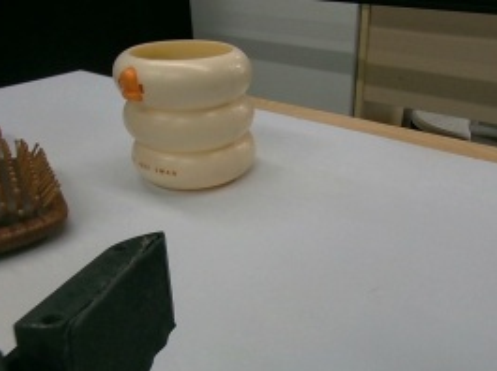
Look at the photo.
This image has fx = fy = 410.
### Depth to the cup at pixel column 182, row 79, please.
Roughly 27.5 centimetres from the viewpoint.

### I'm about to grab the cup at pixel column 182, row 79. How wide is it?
About 9.5 centimetres across.

